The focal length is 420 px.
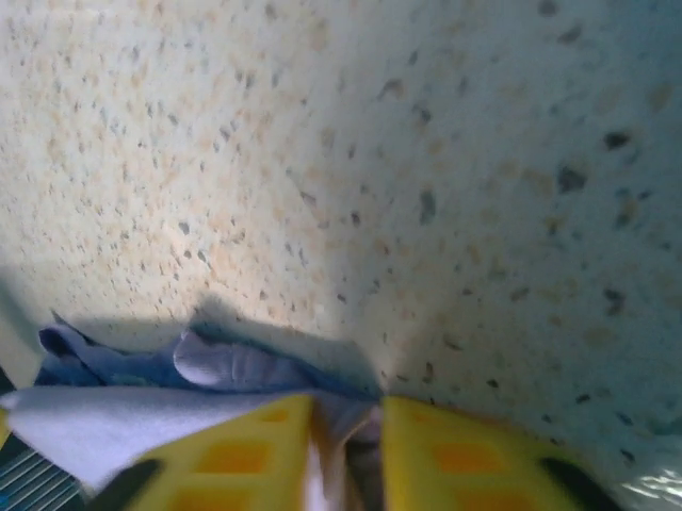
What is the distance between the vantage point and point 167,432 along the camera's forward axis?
14.5cm

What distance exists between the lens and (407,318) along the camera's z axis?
7.8 cm

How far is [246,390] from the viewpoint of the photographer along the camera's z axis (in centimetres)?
11.9

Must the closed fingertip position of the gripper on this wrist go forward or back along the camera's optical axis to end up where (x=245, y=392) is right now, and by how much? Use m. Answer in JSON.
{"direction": "forward", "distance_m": 0.027}

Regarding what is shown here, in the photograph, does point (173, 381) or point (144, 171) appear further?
point (173, 381)

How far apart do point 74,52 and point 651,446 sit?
146mm

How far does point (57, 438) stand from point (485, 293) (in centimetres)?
25.7

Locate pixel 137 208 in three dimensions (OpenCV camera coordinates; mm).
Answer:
(-60, -15, 122)

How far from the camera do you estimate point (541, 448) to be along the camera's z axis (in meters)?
0.066

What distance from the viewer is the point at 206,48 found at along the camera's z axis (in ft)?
0.255

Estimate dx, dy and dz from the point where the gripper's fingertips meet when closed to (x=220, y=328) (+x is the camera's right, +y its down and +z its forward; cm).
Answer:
(-3.8, -1.4, 3.3)

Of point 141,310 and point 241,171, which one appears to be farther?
point 141,310

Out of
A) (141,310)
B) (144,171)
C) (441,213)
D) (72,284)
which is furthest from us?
(72,284)

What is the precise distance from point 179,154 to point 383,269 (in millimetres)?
57

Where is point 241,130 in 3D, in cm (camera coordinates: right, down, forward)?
(-2.0, -2.6, 8.2)

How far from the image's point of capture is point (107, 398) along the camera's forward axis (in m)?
0.179

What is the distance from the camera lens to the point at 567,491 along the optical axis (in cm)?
5.5

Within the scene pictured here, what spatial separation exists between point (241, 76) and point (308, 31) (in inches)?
0.71

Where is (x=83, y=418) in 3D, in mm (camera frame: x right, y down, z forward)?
(-122, 75, 194)

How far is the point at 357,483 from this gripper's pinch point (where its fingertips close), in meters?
0.027

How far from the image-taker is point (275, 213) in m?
0.087

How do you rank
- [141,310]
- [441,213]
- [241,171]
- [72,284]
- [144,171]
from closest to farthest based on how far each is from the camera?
[441,213]
[241,171]
[144,171]
[141,310]
[72,284]

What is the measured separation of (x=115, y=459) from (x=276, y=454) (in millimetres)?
168

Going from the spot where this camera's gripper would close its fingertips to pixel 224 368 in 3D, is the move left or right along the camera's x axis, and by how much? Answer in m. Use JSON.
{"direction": "left", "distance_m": 0.036}

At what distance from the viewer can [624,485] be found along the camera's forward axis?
0.218 ft

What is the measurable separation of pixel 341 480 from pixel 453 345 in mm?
47
